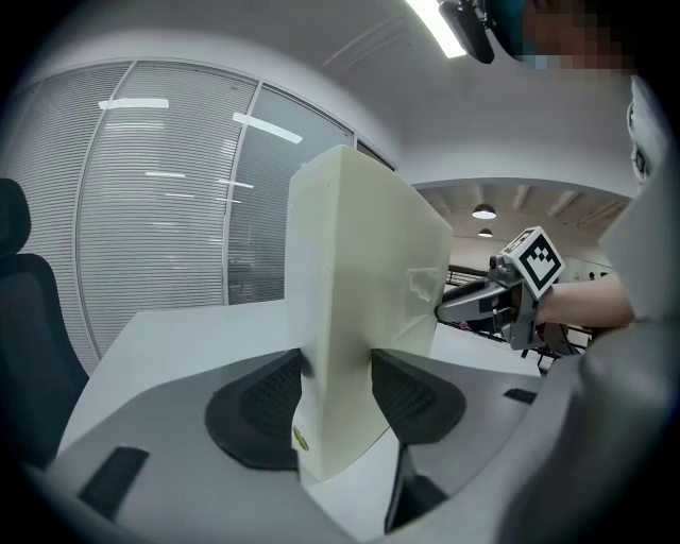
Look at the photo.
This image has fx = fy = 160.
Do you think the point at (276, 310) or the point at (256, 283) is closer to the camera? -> the point at (276, 310)
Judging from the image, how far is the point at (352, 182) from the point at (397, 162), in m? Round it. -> 2.77m
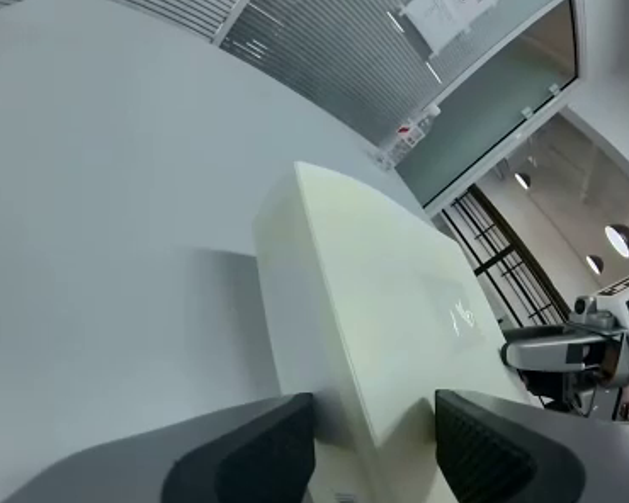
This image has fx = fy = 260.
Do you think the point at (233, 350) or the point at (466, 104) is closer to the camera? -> the point at (233, 350)
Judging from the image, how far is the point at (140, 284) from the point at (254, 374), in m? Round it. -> 0.08m
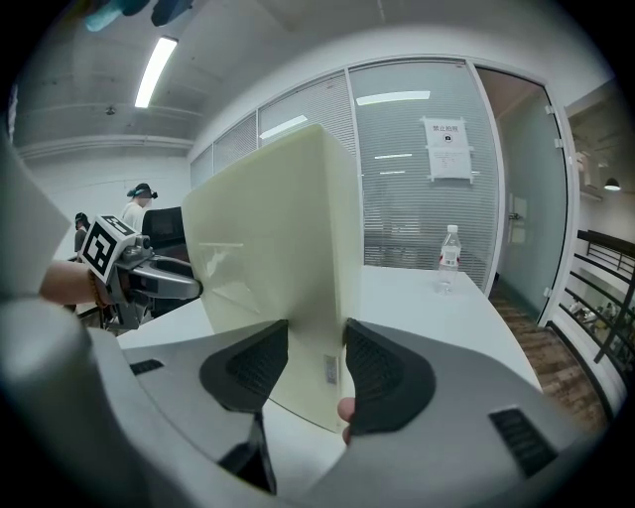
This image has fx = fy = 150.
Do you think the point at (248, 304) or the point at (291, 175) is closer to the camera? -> the point at (291, 175)
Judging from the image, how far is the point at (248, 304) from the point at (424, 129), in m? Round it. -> 1.41m
